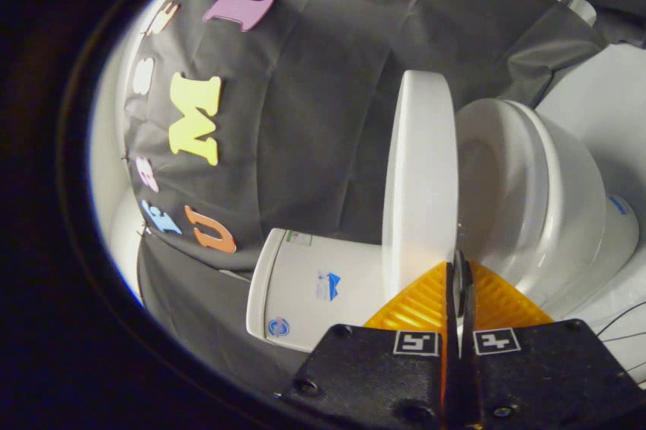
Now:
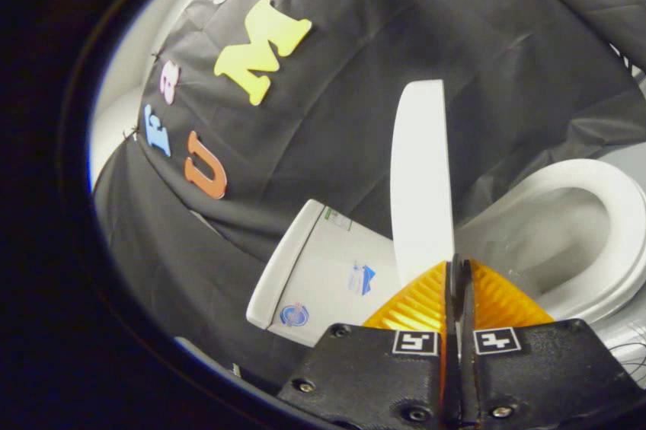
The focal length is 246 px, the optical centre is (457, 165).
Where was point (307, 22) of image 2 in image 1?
[216, 78]
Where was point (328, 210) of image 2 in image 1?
[289, 233]
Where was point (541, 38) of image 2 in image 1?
out of view
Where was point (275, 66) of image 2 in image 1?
[212, 126]
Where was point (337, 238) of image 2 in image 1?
[299, 255]
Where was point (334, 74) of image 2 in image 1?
[261, 109]
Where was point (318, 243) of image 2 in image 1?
[284, 263]
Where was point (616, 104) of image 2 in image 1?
[545, 27]
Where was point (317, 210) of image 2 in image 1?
[279, 235]
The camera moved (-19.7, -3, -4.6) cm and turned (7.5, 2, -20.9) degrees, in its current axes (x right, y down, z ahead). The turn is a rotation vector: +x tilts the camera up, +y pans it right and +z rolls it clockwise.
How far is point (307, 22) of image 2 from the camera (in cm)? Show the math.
Same point in image 1: (216, 78)
Lens distortion: too large to triangulate
Depth by eye: about 58.0 cm
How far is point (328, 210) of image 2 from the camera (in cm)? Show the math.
Same point in image 1: (289, 233)
Lens distortion: too large to triangulate
Depth by eye: about 51.4 cm
